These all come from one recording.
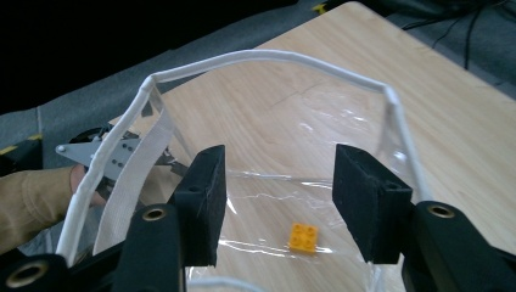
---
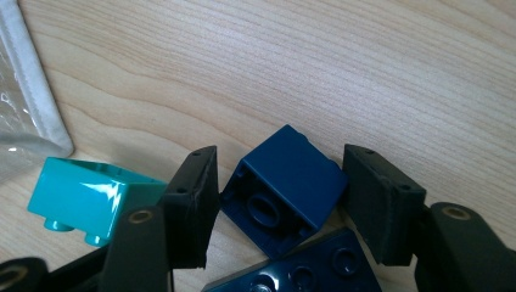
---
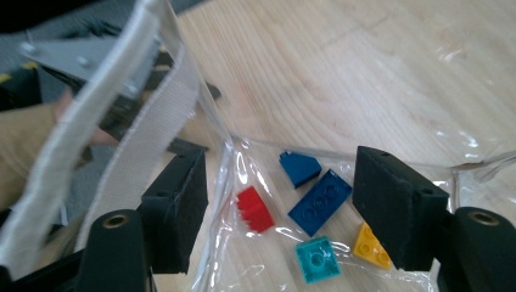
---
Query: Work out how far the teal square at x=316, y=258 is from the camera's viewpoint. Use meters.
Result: 0.235 m.
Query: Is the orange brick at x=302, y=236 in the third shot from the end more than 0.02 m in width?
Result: Yep.
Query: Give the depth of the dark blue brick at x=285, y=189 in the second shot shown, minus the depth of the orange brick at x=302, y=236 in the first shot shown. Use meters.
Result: -0.244 m.
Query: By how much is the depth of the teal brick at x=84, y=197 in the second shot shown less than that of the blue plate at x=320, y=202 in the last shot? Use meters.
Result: 0.175 m.
